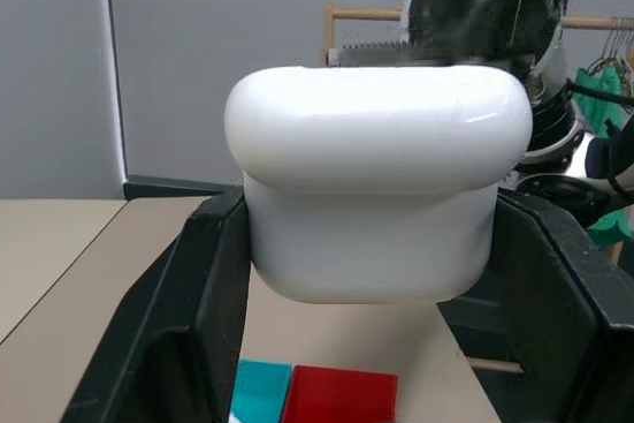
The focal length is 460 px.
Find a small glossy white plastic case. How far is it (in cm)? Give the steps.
Position in the image: (377, 194)
Opposite edges: (244, 186), (498, 184)
Apparent size = sqrt((498 - 244)^2 + (186 - 184)^2) = 254 px
Physical size: about 4.6 cm
Depth = focal length * physical size / apparent size = 460 * 4.6 / 254 = 8.3 cm
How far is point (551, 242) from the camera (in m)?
0.07
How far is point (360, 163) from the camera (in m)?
0.08
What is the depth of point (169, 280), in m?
0.07
